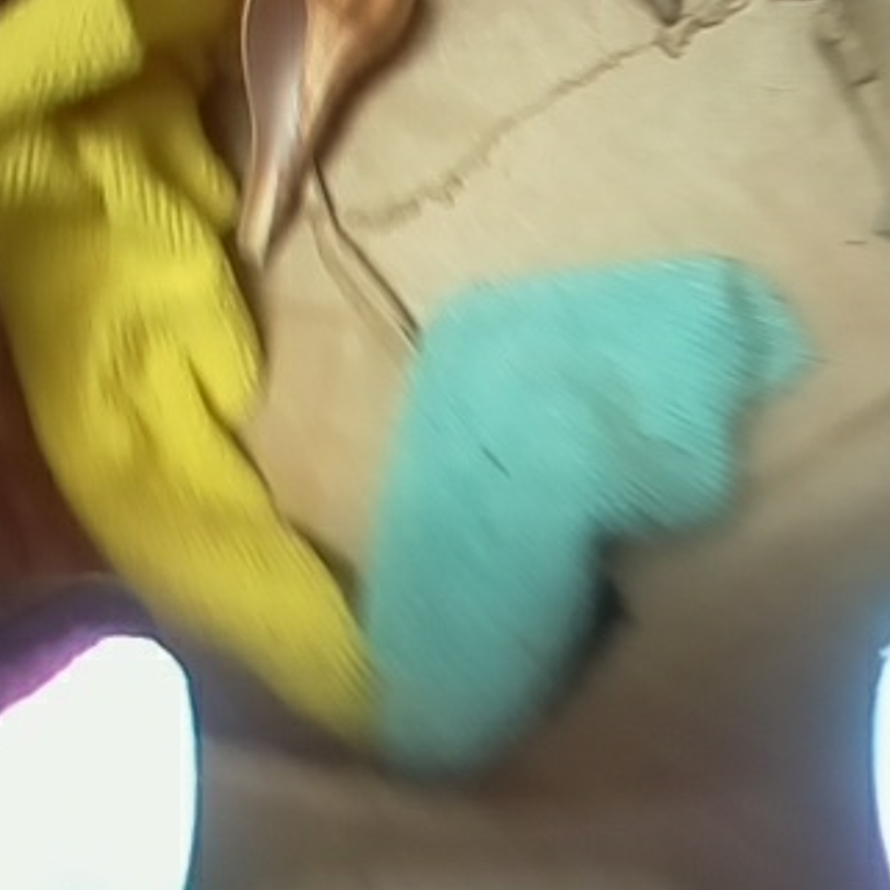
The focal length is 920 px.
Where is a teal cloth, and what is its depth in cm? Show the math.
Location: (566, 456)
Edges: (367, 651), (711, 257)
Apparent span = sqrt((711 - 367)**2 + (651 - 257)**2) = 523 px
Actual span ~ 10.8 cm
Depth = focal length * actual span / apparent span = 920 * 10.8 / 523 = 19.0 cm
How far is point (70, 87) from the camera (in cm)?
15.7
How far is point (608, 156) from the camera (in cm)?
19.4
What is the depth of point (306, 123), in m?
0.193
